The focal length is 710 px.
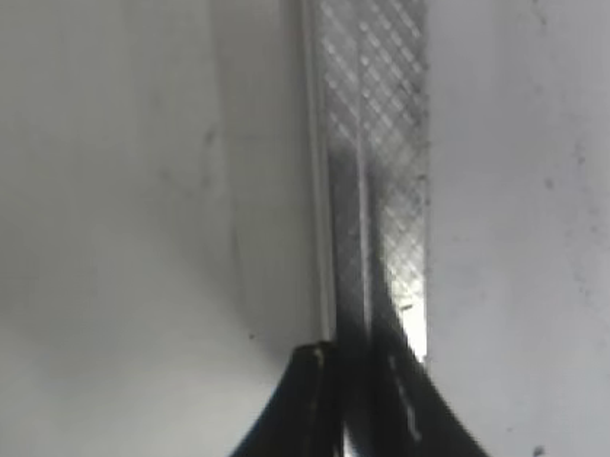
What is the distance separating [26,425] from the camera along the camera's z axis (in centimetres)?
11.9

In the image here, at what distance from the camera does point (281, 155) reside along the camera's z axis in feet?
0.35

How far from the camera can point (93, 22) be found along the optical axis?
0.324 feet

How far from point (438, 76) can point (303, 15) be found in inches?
0.87

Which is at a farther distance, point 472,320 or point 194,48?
point 472,320

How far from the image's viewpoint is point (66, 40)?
0.10 metres

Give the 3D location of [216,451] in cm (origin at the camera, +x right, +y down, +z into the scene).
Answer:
(-1.5, 3.8, 12.5)

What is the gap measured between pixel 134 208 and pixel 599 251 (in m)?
0.08

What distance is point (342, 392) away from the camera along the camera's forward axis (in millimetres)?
105

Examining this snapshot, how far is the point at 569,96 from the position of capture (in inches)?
4.36

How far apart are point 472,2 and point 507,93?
0.61 inches

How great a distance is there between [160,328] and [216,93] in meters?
0.04

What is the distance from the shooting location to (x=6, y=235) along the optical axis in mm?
108

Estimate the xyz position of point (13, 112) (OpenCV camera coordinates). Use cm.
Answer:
(-4.1, -1.6, 10.2)

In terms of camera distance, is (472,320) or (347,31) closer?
(347,31)

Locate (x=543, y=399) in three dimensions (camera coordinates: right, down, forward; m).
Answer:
(0.043, 0.031, 0.129)

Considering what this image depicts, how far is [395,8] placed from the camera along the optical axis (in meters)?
0.10

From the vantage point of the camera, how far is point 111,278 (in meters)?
0.11

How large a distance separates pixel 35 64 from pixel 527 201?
0.08m

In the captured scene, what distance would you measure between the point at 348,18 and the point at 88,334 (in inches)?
2.48
